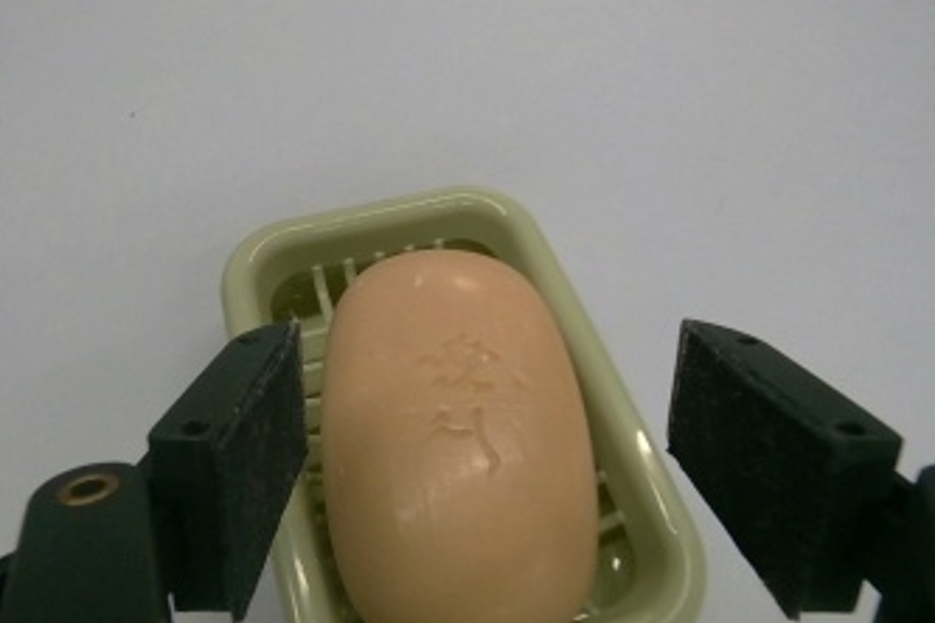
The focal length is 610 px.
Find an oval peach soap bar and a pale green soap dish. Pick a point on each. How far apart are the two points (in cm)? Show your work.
Oval peach soap bar: at (456, 430), depth ~ 11.3 cm
Pale green soap dish: at (293, 265), depth ~ 16.0 cm
Difference across the image ~ 5.4 cm
Depth difference = 16.0 - 11.3 = 4.7 cm
Total distance = sqrt(difference across the image**2 + depth difference**2) = sqrt(5.4**2 + 4.7**2) = 7.2 cm
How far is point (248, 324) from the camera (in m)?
0.144
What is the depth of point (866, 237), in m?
0.213
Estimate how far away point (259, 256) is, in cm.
15.2
